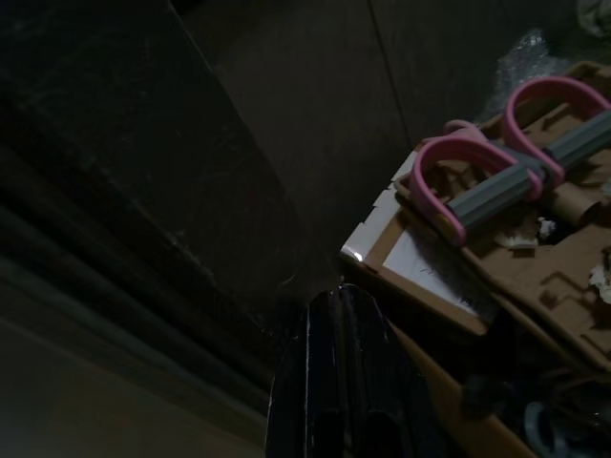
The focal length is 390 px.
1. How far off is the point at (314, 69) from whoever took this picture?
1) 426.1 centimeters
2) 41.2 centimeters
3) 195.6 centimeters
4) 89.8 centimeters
2)
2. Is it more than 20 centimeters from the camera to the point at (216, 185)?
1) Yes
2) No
2)
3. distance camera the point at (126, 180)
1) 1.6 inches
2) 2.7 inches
2)
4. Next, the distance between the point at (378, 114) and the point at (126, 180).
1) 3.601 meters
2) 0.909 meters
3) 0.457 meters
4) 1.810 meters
3)
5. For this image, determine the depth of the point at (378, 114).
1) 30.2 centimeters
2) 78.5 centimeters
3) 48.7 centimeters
3)
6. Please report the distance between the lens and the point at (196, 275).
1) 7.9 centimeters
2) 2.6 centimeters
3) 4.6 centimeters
1)
